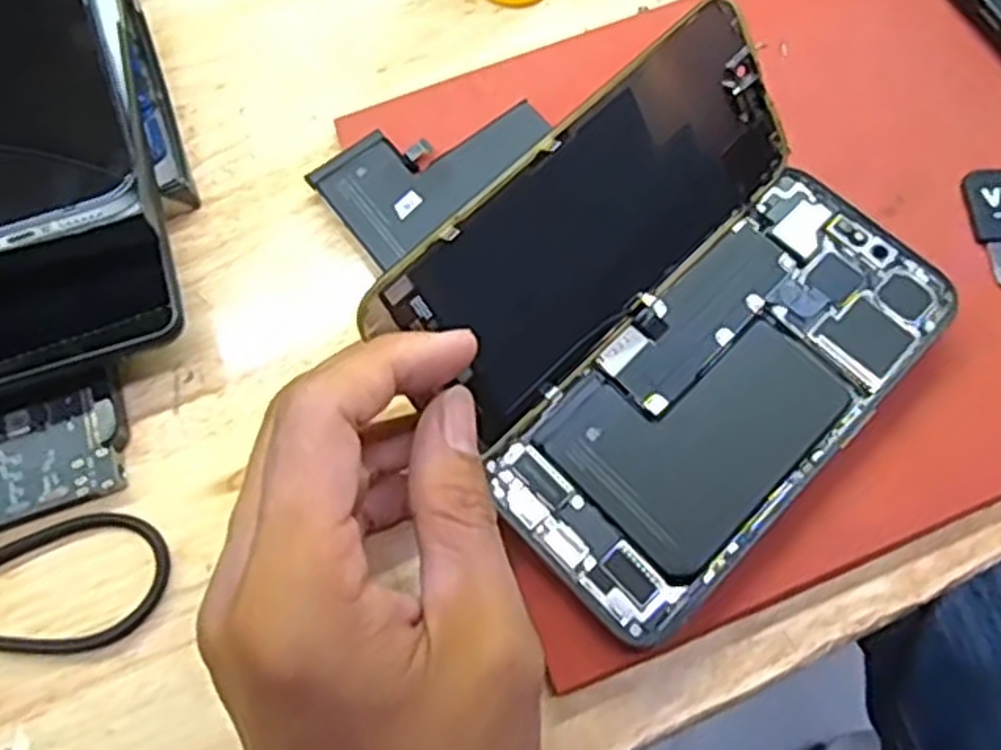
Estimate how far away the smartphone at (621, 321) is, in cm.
24.3
